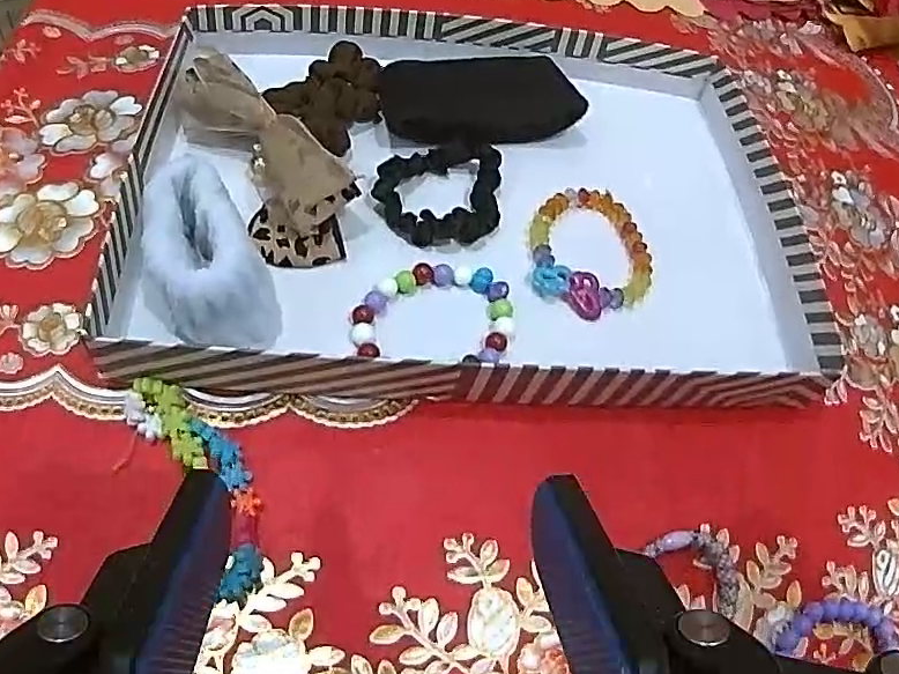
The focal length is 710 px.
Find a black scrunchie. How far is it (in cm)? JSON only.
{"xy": [480, 215], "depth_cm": 33.7}
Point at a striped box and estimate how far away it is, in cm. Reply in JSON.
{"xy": [236, 372], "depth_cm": 27.3}
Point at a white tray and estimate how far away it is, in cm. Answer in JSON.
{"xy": [736, 325], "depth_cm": 32.5}
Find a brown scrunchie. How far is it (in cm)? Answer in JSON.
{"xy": [339, 96], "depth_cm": 35.7}
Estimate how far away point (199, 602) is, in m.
0.099
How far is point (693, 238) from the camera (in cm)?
35.3
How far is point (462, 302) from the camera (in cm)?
31.8
